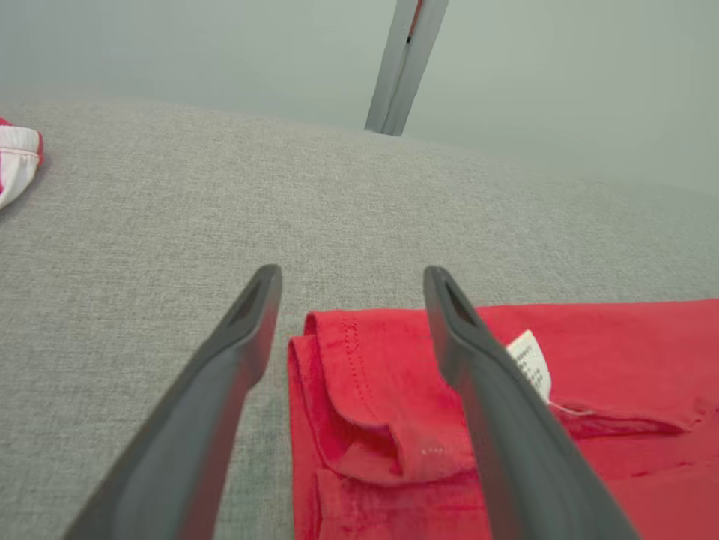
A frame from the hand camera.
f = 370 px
- Tell me the distance from the camera to pixel (33, 388).
- ~12.8 centimeters
- From this vantage point, how far off is pixel (102, 31)?
- ~49.7 centimeters
- What's the range from the camera to the garment at (372, 389)?
- ~15.1 centimeters
